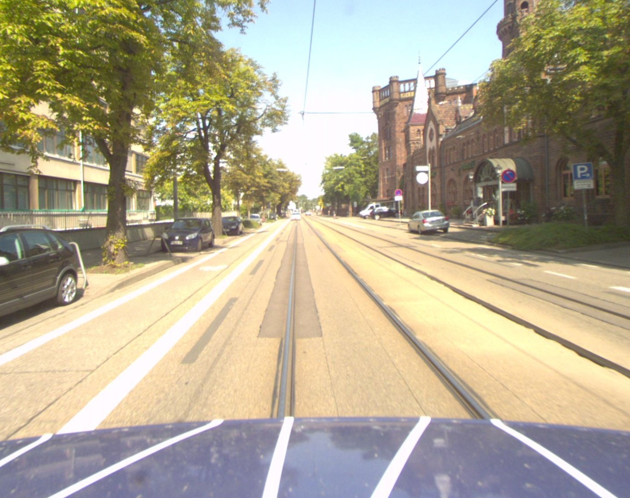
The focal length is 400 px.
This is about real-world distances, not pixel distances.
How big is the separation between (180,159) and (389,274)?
21.3 m

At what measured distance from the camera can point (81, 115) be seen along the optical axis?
7.68m

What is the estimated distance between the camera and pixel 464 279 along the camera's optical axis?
942 centimetres

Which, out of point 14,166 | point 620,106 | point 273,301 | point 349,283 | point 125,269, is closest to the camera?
point 273,301

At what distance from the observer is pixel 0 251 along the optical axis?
19.4 ft

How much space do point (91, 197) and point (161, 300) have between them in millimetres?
35602

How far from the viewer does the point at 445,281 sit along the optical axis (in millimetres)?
9351

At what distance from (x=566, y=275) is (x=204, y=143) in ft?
68.1

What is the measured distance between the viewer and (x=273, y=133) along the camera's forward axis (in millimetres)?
27350

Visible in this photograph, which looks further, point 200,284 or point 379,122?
point 379,122

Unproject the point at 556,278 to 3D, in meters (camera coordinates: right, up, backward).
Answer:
(5.39, -0.63, -9.52)

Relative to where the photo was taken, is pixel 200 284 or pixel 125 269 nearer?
pixel 200 284

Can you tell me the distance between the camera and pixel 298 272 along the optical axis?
11013 mm

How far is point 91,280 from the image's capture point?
394 inches

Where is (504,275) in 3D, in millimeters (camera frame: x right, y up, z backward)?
(4466, -601, -9992)

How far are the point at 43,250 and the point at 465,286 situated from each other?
27.3ft

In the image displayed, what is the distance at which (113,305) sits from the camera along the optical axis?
7.96 meters

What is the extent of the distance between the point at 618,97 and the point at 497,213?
1314cm

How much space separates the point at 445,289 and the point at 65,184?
3235 cm

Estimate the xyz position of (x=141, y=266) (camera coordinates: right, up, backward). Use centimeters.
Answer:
(-562, -55, -1272)

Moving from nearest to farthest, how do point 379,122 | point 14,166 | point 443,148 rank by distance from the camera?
point 14,166 < point 443,148 < point 379,122

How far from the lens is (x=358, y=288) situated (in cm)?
881

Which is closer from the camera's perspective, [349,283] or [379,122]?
[349,283]
